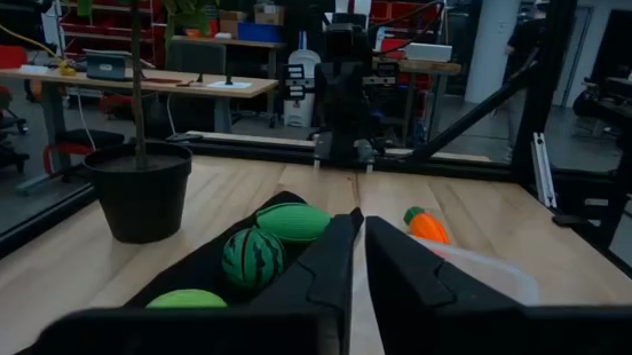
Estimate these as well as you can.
Ranking the point at (269, 25) and the point at (26, 271) by depth, the farther comes out as the point at (269, 25).
Between the point at (297, 131) and the point at (26, 271), the distance is 3.7 m.
The depth of the point at (297, 131) exceeds that of the point at (99, 139) by 1.2 m.
The actual distance between the point at (211, 105) and the point at (99, 139) is close to 1.1 m.
From the viewpoint of this photo, the point at (157, 286) is 0.4 m away.
